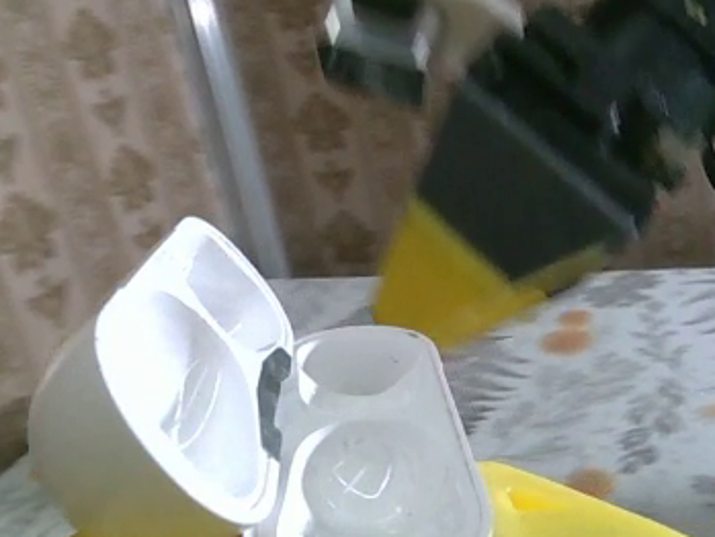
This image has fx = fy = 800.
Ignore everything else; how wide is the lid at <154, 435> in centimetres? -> 2 cm.
